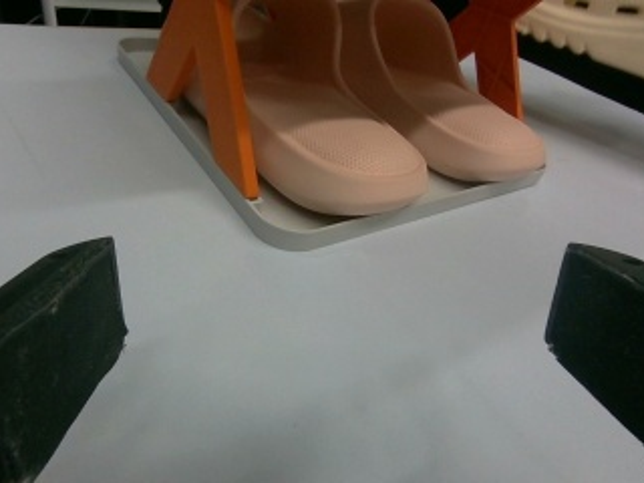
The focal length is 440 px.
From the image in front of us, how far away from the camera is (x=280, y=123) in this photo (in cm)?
22.4

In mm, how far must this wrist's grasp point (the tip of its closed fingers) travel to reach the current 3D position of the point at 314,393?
60

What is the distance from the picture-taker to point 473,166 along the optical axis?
274 millimetres

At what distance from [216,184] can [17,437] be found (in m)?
0.183

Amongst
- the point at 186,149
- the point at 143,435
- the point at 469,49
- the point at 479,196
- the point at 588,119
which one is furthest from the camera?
the point at 588,119

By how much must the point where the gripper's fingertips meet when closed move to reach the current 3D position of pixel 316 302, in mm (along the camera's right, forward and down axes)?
(-5, 72, 18)

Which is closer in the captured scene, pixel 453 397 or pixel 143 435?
pixel 143 435

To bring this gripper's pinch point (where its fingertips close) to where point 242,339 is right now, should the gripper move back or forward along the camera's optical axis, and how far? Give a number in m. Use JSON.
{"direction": "forward", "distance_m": 0.048}

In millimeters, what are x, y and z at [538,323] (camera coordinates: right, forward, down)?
(100, 209, 38)

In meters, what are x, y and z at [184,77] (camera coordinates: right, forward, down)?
(-0.079, 0.246, -0.094)

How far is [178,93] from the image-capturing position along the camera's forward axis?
26.1 cm

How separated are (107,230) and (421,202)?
17.3cm

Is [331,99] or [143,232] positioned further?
[331,99]

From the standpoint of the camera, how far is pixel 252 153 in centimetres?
20.7

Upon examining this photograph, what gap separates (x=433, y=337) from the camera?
0.187 meters

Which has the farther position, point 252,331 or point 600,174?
point 600,174

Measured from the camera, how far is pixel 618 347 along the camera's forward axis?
8.0cm

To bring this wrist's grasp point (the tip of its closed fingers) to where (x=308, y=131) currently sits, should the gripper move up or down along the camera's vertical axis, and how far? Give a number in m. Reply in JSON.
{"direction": "up", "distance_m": 0.063}

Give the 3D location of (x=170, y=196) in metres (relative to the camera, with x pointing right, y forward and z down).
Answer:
(-0.077, 0.216, -0.023)

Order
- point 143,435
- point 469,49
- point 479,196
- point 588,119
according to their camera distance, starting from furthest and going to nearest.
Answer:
point 588,119, point 469,49, point 479,196, point 143,435

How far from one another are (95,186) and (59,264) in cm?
15.0

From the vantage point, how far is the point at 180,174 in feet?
0.765

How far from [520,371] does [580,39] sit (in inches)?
12.68

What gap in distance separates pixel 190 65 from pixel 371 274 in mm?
150

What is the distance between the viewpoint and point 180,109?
276mm

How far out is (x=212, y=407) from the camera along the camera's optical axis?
13.9 centimetres

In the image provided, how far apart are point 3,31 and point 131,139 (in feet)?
0.620
